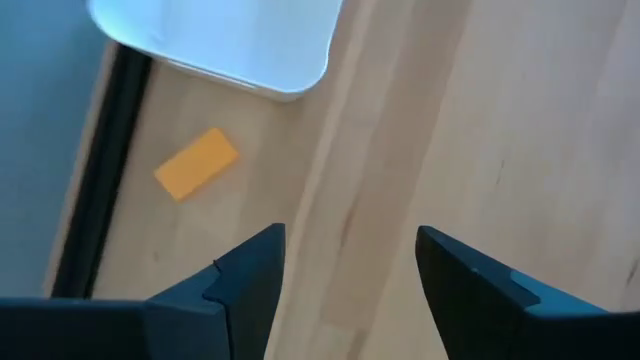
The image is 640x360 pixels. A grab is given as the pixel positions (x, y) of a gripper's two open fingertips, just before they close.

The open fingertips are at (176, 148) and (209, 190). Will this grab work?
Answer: Yes

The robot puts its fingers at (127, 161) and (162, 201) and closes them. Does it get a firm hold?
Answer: No

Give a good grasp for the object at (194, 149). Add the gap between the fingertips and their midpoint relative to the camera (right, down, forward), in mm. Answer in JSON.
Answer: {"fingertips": [[179, 139], [218, 190]], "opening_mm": 54, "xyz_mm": [-106, -16, 276]}

